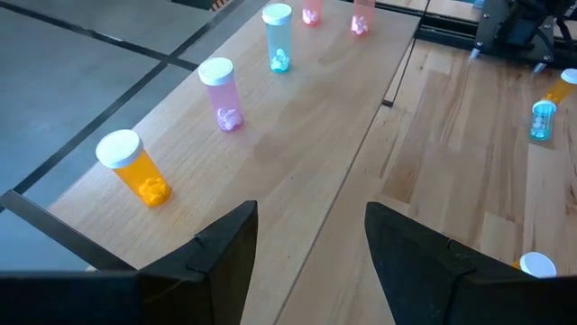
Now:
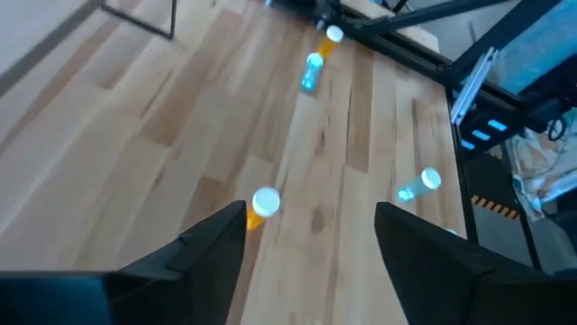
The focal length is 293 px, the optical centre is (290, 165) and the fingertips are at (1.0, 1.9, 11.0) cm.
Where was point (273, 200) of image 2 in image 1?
[546, 265]
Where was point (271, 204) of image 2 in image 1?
[544, 268]
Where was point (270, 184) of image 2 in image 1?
[518, 245]
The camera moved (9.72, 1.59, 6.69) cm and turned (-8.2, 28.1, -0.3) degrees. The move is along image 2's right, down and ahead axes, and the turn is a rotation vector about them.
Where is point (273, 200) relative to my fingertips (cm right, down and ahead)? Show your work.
In image 1: (546, 265)
Lens distortion: small
Corrected for the turn = (546, 265) rotated by (8.2, -28.1, 0.3) degrees = (354, 203)
Shift in x = 354 - 273 = 81 px
Pixels from centre = 354 - 290 = 64 px
Depth = (focal length · move right - pixels from centre · move ahead) / shift = (293 · 9.72 - 64 · 6.69) / 81 = (2847.96 - 428.16) / 81 = 2419.8 / 81 = 29.9 cm
Right of the camera = (x - centre x) · depth / focal length = (273 - 290) · 29.9 / 293 = -1.7 cm
Down from the camera = (y - centre y) · depth / focal length = (200 - 165) · 29.9 / 293 = 3.6 cm
From the fingertips = (right, down, depth) - fingertips = (-1.7, 3.6, 29.9) - (1.0, 1.9, 11.0) = (-2.7, 1.7, 18.9) cm
Between the fingers? no
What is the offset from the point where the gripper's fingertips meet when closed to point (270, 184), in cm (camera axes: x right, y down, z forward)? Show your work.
In image 1: (518, 245)
Lens distortion: small
Corrected for the turn = (518, 245) rotated by (8.2, -28.1, 0.3) degrees = (338, 190)
Shift in x = 338 - 270 = 68 px
Pixels from centre = 338 - 290 = 48 px
Depth = (focal length · move right - pixels from centre · move ahead) / shift = (293 · 9.72 - 48 · 6.69) / 68 = (2847.96 - 321.12) / 68 = 2526.84 / 68 = 37.2 cm
Right of the camera = (x - centre x) · depth / focal length = (270 - 290) · 37.2 / 293 = -2.5 cm
Down from the camera = (y - centre y) · depth / focal length = (184 - 165) · 37.2 / 293 = 2.4 cm
From the fingertips = (right, down, depth) - fingertips = (-2.5, 2.4, 37.2) - (1.0, 1.9, 11.0) = (-3.5, 0.5, 26.2) cm
Between the fingers? no
